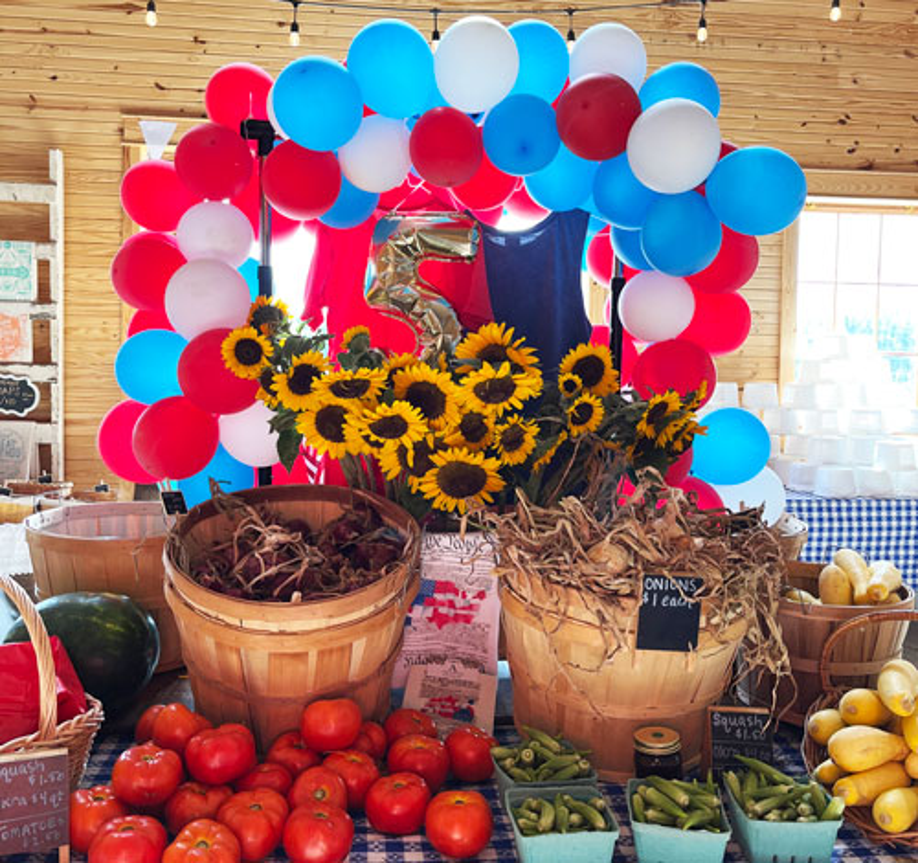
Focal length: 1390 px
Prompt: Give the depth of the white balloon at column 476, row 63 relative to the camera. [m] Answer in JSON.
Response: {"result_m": 3.53}

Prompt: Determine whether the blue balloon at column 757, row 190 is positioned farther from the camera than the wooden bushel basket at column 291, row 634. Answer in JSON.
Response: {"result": true}

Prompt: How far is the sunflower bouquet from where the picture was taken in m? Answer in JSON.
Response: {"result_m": 2.80}

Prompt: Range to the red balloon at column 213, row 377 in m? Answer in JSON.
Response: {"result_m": 3.25}

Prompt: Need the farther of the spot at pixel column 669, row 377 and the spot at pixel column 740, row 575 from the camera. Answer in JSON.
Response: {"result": "spot at pixel column 669, row 377"}

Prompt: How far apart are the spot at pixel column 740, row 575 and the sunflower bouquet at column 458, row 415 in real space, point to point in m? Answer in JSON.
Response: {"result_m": 0.64}

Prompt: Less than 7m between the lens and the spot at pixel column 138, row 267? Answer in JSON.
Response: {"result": true}

